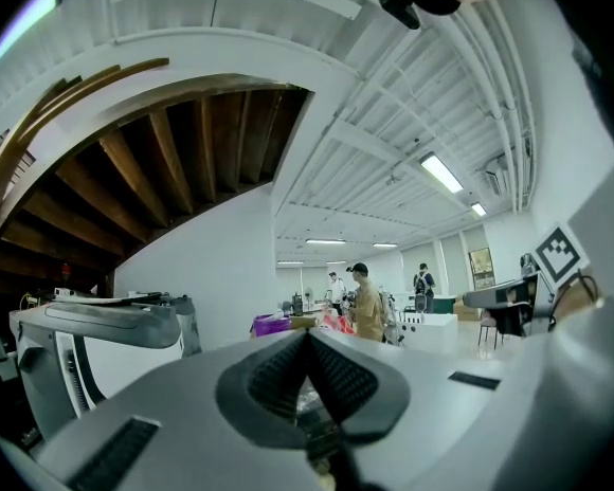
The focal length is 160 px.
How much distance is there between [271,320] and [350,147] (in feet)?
6.04

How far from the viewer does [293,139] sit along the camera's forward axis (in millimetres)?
1226

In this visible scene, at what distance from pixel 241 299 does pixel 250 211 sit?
38.93 inches

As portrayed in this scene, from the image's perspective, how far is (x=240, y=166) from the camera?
4.848 ft

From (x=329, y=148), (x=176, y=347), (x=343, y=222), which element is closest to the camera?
(x=176, y=347)

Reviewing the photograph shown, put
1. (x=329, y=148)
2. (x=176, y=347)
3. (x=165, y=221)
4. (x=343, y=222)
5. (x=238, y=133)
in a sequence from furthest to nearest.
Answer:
(x=343, y=222), (x=329, y=148), (x=165, y=221), (x=238, y=133), (x=176, y=347)

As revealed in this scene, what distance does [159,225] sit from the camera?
3.953 ft

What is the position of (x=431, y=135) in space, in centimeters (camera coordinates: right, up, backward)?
(137.0, 121.2, -129.9)

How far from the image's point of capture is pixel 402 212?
3.13 metres

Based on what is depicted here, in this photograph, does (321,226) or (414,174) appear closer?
(414,174)

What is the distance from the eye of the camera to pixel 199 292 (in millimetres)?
1294

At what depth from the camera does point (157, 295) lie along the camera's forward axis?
0.47 metres

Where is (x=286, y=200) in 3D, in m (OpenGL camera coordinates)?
(-0.289, 0.638, -2.185)

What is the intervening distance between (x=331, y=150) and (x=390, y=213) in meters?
2.18

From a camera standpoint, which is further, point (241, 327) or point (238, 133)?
point (241, 327)

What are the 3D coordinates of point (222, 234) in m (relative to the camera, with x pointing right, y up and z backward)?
(-0.879, 0.121, -1.538)

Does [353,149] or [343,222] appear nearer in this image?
[353,149]

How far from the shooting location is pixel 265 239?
69.70 inches

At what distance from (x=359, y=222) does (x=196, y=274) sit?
129.33 inches

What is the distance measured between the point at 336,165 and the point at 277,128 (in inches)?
35.11

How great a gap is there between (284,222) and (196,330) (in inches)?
104.97

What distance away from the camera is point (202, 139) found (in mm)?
801

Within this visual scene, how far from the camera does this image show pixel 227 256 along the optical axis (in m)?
1.51
